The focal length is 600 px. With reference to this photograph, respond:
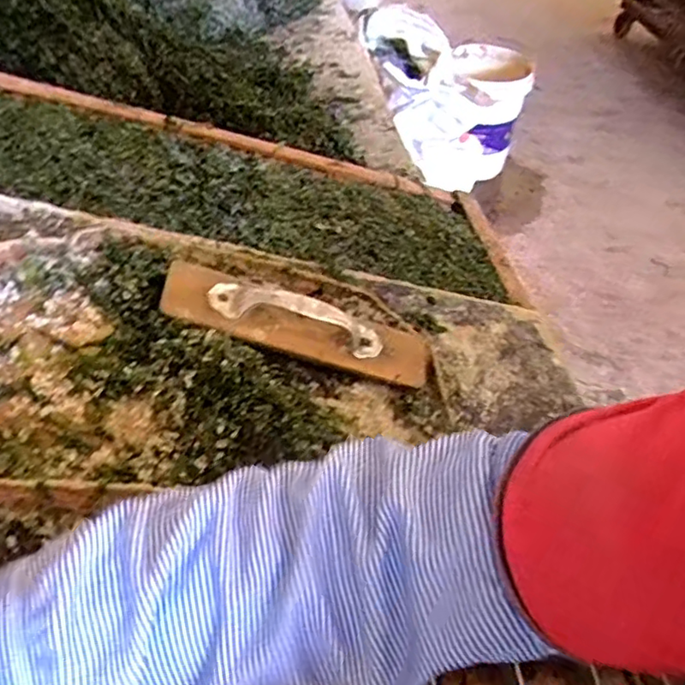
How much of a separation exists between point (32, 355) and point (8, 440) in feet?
0.221

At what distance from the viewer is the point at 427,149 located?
1.740m

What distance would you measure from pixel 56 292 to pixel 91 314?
3.2 centimetres

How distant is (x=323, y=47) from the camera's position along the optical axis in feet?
4.369

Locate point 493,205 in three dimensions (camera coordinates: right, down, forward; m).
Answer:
(0.624, -0.564, 2.465)

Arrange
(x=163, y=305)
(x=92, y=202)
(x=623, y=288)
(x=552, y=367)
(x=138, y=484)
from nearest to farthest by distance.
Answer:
(x=138, y=484) → (x=163, y=305) → (x=92, y=202) → (x=552, y=367) → (x=623, y=288)

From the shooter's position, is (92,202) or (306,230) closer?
(92,202)

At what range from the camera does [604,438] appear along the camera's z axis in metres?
0.205

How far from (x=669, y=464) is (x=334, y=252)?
50.2 cm

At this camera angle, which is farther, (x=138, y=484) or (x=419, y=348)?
(x=419, y=348)

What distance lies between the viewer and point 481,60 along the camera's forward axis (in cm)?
255.4

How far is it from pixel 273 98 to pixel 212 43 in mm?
392

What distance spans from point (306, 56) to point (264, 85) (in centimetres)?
33.0

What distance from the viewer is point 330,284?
537 millimetres

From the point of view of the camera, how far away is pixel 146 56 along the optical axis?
0.973m

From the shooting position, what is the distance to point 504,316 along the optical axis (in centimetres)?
66.7

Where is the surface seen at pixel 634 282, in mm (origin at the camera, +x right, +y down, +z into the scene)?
(1044, -216, 2136)

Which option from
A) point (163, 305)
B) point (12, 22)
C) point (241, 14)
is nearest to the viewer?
point (163, 305)

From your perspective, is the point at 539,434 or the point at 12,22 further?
the point at 12,22

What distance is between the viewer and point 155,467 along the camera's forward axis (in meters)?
0.375

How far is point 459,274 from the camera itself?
735mm

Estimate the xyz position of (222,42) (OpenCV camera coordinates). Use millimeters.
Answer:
(-263, -657, 1307)

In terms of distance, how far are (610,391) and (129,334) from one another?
1634mm
